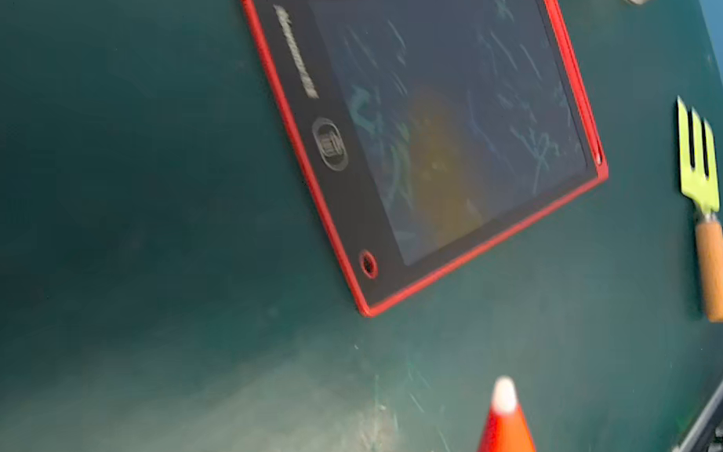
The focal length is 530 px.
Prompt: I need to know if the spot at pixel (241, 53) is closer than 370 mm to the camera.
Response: Yes.

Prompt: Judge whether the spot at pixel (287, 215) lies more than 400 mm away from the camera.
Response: No.

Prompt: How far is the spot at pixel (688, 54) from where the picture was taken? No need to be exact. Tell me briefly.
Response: 435 mm, roughly.

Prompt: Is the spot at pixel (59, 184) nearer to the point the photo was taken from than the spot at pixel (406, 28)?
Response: Yes.

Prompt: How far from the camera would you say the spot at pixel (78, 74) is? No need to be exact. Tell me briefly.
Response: 199 mm.

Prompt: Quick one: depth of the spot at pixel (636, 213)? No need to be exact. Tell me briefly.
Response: About 356 mm.

